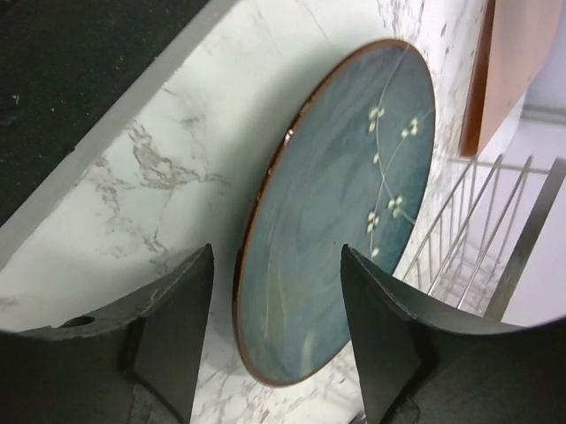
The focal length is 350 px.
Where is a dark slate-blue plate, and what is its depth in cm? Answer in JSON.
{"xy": [364, 127], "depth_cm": 20.8}
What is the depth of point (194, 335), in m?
0.12
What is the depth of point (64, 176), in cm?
10.4
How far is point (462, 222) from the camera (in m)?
0.64
